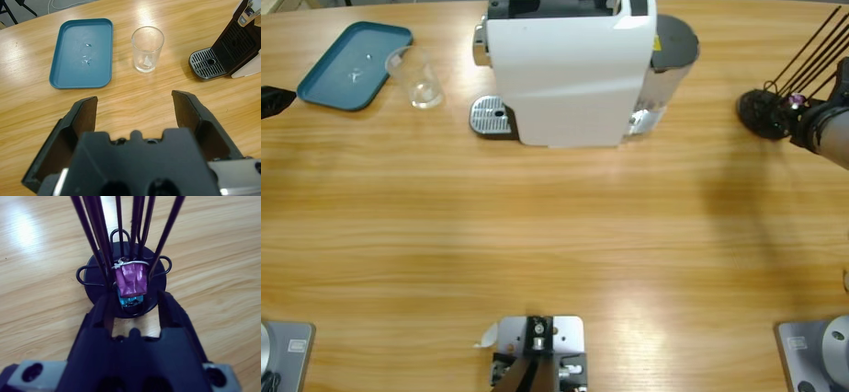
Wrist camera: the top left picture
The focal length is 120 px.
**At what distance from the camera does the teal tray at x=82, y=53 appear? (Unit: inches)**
Approx. 14.1 in

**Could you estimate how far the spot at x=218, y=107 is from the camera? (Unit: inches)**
Approx. 11.8 in

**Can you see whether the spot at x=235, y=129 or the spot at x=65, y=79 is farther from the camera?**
The spot at x=65, y=79

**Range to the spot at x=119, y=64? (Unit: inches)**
Approx. 13.6 in

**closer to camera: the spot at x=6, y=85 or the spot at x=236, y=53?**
The spot at x=236, y=53

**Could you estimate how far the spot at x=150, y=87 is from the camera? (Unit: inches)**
Approx. 12.7 in

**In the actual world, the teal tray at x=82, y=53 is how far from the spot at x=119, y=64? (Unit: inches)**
Approx. 4.7 in

